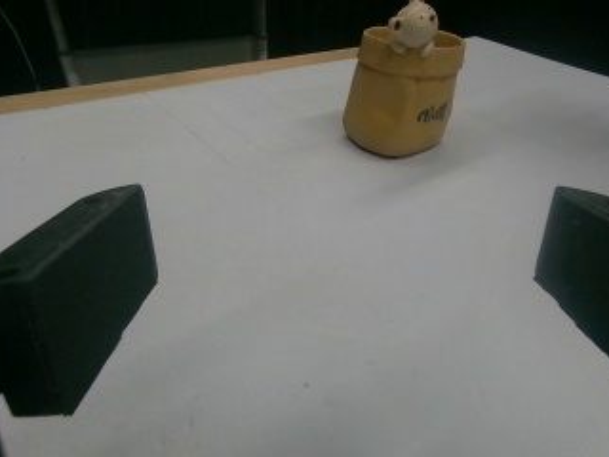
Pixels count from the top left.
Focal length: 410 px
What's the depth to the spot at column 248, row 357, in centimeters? About 16.6 cm.
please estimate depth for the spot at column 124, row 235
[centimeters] About 8.3 cm.
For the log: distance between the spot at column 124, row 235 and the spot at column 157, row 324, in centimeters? About 10.5 cm.
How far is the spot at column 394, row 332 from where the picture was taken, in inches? About 7.0 in.
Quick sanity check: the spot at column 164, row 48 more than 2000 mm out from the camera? No.
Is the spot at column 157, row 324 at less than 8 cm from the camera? No.
